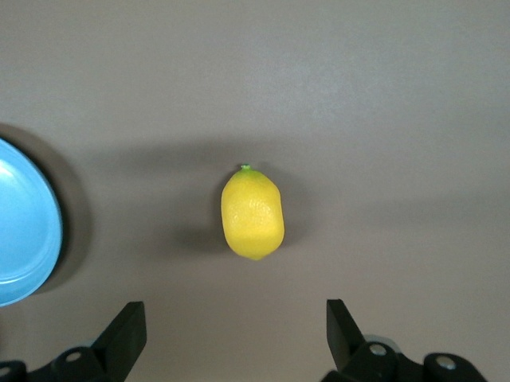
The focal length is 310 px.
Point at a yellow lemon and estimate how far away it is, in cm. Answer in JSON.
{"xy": [253, 213], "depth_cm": 27.2}
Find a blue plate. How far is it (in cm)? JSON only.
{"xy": [23, 231], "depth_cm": 33.4}
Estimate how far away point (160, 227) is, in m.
0.34
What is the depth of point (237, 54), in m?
0.30
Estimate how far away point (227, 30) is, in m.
0.29
